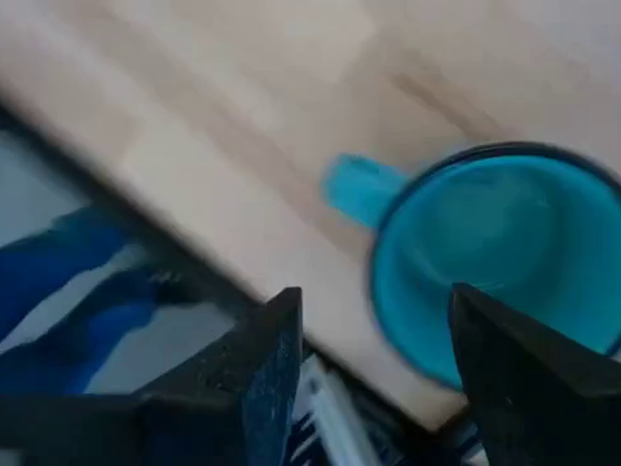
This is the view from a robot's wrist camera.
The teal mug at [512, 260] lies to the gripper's right.
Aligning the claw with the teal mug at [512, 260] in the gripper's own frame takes 9.4 cm right and 4.7 cm down.
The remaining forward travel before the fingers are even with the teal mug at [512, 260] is 13.5 cm.
